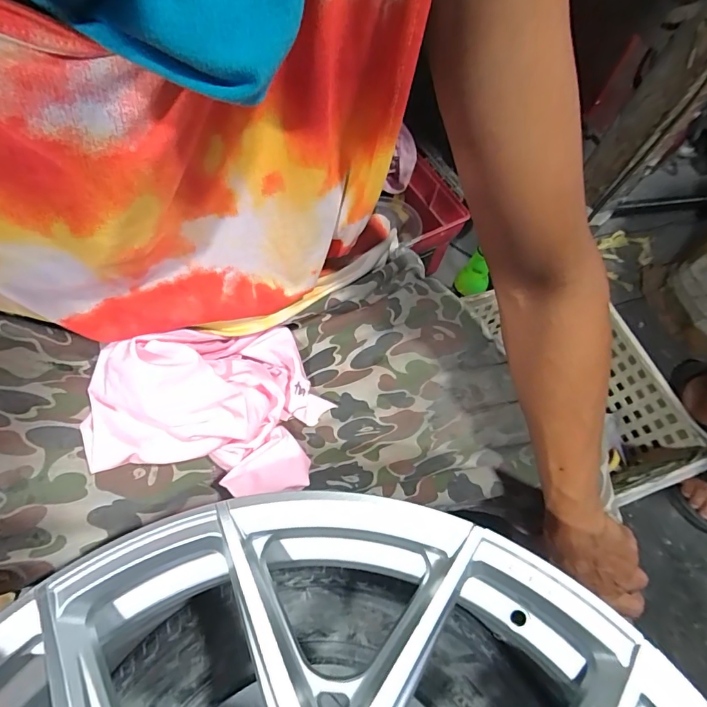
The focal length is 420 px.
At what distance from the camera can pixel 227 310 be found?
359mm

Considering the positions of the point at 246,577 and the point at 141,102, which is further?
the point at 246,577

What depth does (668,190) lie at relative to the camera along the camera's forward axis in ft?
3.608

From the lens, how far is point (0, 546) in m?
0.291

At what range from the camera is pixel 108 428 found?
1.101 feet

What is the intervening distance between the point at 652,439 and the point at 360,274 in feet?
1.755

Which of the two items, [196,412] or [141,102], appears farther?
[196,412]

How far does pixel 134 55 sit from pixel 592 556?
0.475 metres

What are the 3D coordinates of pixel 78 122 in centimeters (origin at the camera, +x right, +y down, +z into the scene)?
(-11.3, -9.5, 17.4)

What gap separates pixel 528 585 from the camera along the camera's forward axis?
11.61 inches

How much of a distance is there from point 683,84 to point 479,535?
18.60 inches

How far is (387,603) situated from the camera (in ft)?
1.482

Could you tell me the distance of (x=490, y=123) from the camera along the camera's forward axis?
225 mm

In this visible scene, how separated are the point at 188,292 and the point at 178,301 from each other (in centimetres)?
1.1

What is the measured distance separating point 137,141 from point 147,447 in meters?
0.236

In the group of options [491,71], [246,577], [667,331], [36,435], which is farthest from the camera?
[667,331]

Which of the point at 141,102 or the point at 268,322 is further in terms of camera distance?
the point at 268,322

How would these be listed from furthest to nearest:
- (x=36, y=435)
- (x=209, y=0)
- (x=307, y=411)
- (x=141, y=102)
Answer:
(x=307, y=411) > (x=36, y=435) > (x=141, y=102) > (x=209, y=0)

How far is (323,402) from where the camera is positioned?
408mm

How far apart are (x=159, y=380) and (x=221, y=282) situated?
0.091 m

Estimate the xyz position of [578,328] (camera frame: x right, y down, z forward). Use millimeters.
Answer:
(155, -17, 293)

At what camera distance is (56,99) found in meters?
0.165

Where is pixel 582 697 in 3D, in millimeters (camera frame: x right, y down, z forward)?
(156, 234, 289)
